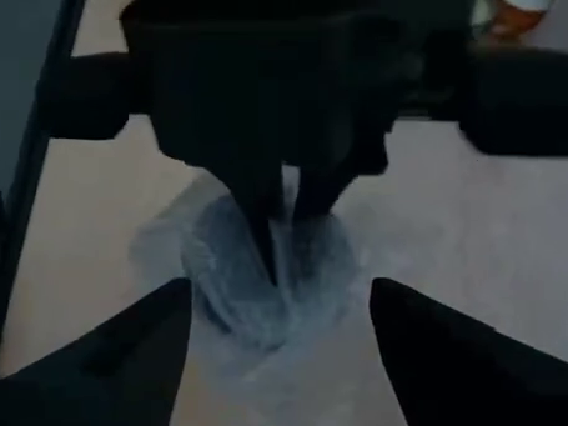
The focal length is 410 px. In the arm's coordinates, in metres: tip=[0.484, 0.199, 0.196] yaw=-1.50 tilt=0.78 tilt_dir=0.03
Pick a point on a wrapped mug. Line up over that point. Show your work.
Wrapped mug: at (264, 275)
Spot straight below the gripper: (256, 341)
Error right in the image ≈ 0.003 m
Error up in the image ≈ 0.028 m
Image right, in the arm's axes = (cos(yaw), sin(yaw)) = (cos(-1.50), sin(-1.50)) = (0.071, -0.997)
Image up, in the arm's axes = (-sin(yaw), cos(yaw)) = (0.997, 0.071)
Move = error right × image right + error up × image up = 0.003 × (0.071, -0.997) + 0.028 × (0.997, 0.071) = (0.028, -0.001) m
New position = tip + move = (0.484, 0.199) + (0.028, -0.001) = (0.512, 0.198) m
Distance to move = √(0.028² + (-0.001)²) = 0.028 m
Already lined up (within 0.02 m)? 0.028 ≥ 0.02, so no
